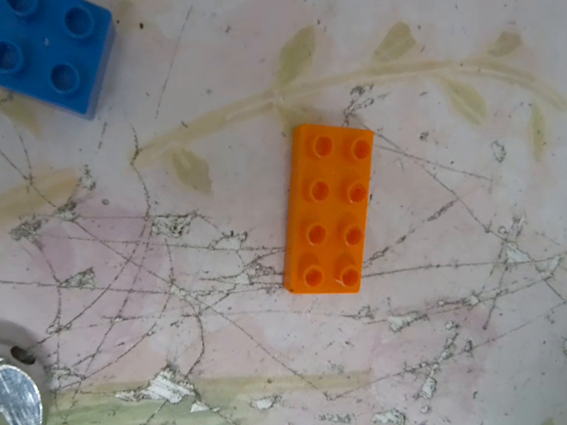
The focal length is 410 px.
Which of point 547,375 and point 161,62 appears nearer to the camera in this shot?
point 161,62

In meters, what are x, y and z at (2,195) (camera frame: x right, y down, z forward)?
(-0.099, -0.006, 0.138)

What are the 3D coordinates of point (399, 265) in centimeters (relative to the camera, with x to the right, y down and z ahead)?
(5.2, 2.3, 19.3)

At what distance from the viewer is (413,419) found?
0.20 metres

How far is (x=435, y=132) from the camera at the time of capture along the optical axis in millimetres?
192

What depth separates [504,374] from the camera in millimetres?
220

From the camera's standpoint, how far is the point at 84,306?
15.0 cm

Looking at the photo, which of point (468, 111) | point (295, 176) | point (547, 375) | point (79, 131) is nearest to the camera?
point (79, 131)

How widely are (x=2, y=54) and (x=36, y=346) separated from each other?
0.312 ft

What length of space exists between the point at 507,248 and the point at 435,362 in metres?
0.06

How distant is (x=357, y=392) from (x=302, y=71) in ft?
0.45

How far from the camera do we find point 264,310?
173mm

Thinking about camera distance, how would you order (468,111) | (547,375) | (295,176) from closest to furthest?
(295,176) < (468,111) < (547,375)

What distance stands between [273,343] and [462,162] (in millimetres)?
116

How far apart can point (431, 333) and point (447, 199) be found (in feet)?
0.20

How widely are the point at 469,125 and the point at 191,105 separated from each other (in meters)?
0.13

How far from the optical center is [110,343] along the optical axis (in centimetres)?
15.4

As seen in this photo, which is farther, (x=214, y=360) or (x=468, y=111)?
(x=468, y=111)

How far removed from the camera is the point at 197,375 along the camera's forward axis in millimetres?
166

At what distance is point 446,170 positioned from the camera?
0.643 ft

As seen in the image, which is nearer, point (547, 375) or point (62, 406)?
point (62, 406)

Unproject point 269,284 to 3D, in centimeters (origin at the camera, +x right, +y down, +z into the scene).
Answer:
(-0.7, 2.9, 17.3)

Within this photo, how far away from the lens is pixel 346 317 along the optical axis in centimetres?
18.7
